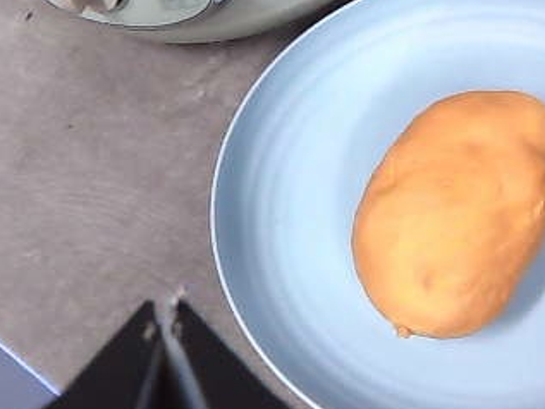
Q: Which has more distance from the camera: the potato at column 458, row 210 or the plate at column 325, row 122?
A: The farther one is the plate.
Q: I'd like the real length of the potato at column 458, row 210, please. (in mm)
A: Maybe 94 mm.
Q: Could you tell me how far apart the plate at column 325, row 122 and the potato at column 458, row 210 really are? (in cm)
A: They're about 10.1 cm apart.
